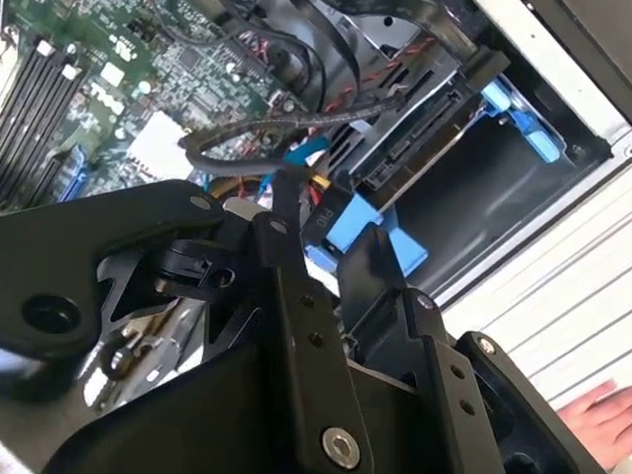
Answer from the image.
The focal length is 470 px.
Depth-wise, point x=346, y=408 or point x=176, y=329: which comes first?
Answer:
Point x=346, y=408
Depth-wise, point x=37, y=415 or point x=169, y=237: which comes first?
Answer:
Point x=37, y=415
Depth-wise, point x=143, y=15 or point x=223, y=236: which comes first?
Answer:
Point x=223, y=236
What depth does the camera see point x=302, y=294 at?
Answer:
93 millimetres
